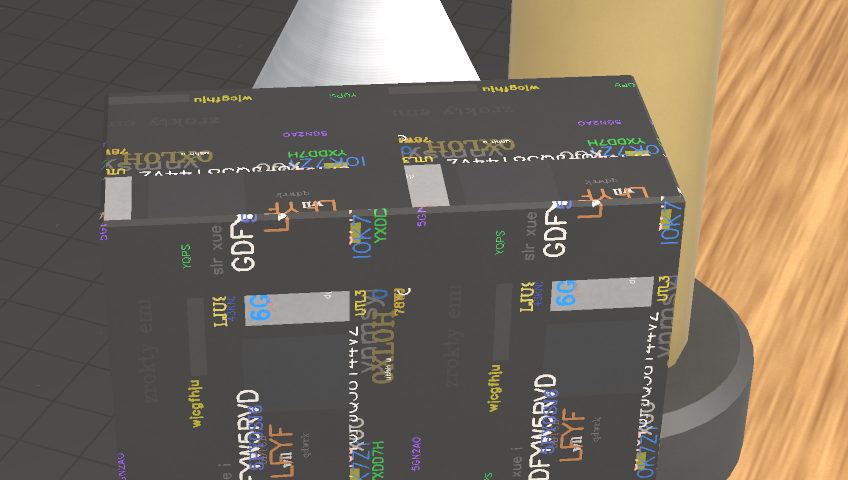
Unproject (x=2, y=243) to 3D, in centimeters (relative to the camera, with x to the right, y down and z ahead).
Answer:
(-38.5, 0.3, 183.8)

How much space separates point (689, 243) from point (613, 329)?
0.157m

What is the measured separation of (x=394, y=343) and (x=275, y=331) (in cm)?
2.1

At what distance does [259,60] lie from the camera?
2.143m

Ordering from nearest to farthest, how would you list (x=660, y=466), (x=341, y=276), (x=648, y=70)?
(x=341, y=276), (x=648, y=70), (x=660, y=466)

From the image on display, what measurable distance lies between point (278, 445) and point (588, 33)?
14.7 centimetres

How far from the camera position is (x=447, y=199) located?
33.2 centimetres

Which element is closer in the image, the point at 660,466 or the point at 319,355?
the point at 319,355

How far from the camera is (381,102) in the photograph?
1.177 ft

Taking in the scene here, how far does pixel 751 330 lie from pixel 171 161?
291 millimetres

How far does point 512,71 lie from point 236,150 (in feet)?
0.496

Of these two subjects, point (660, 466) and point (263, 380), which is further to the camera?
point (660, 466)

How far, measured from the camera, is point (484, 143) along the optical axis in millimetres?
347

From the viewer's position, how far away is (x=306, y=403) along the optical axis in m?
0.348

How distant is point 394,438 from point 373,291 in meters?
0.032

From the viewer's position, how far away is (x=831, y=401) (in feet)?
1.852

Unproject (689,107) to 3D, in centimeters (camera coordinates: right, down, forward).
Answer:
(6.2, -3.1, 47.4)

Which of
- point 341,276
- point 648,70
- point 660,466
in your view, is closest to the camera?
point 341,276

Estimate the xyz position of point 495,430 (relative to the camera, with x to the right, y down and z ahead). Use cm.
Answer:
(1.3, 3.4, 35.6)

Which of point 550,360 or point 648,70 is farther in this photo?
point 648,70

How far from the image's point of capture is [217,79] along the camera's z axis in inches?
82.92

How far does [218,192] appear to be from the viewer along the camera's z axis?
0.332 m

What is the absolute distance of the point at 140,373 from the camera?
0.341 m
